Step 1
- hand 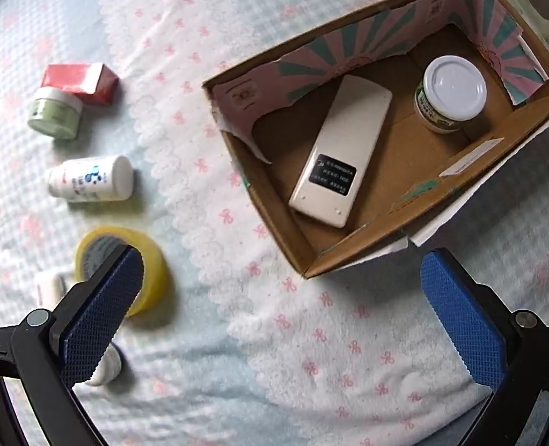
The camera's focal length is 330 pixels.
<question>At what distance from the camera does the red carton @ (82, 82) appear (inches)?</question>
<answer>Approximately 12.5 inches</answer>
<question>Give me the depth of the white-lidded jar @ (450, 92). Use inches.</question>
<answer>Approximately 10.4 inches</answer>
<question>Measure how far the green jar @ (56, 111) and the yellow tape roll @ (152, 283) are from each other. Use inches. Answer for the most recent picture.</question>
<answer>Approximately 8.8 inches</answer>
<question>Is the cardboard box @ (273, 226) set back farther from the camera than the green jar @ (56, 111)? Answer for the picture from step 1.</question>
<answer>Nope</answer>
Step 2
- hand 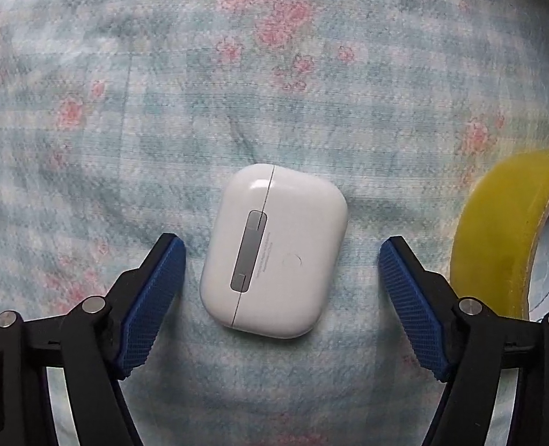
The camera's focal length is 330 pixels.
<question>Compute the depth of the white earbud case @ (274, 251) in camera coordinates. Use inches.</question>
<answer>Approximately 4.1 inches</answer>
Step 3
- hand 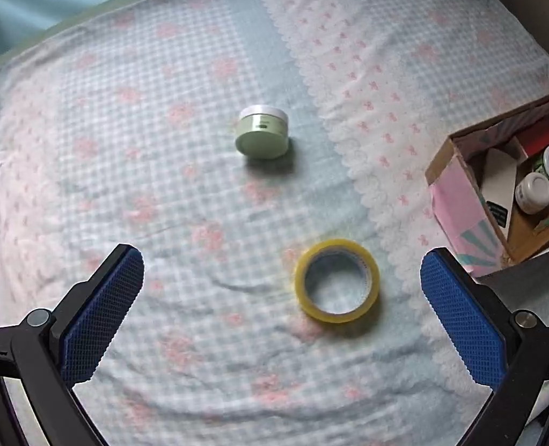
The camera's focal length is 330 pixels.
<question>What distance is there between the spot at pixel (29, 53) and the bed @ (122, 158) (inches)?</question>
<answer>Approximately 16.9 inches</answer>
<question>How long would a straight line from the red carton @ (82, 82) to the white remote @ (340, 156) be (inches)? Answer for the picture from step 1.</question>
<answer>Approximately 12.0 inches</answer>
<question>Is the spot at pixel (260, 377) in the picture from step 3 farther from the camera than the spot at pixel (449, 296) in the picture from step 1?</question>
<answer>Yep</answer>
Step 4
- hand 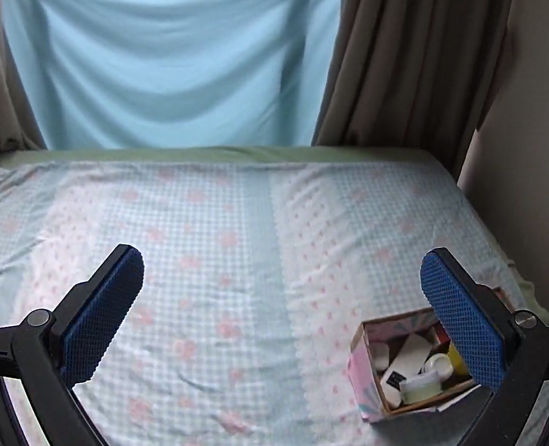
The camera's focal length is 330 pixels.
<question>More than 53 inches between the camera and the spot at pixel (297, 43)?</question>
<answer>Nope</answer>
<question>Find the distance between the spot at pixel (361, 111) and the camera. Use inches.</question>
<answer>Approximately 38.1 inches</answer>
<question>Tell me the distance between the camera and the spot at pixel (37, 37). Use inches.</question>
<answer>Approximately 31.3 inches</answer>
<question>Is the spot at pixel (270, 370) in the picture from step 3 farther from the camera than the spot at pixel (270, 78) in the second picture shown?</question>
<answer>Yep</answer>
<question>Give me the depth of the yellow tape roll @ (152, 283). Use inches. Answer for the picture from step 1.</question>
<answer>Approximately 12.1 inches</answer>
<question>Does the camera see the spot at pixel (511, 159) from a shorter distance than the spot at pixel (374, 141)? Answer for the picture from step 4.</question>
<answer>Yep</answer>
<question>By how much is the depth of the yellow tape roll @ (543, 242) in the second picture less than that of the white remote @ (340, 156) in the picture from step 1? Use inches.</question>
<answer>7.2 inches</answer>
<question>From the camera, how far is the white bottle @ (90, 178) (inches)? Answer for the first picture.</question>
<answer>Approximately 12.0 inches</answer>
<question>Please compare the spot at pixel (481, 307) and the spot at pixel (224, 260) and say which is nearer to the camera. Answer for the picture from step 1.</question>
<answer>The spot at pixel (481, 307)</answer>
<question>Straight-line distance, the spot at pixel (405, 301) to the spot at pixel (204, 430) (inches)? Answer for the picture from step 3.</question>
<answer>Approximately 11.4 inches</answer>
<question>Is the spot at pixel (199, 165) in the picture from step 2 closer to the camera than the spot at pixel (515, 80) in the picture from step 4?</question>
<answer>Yep</answer>
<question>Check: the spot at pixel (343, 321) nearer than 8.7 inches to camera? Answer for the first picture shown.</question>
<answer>Nope</answer>
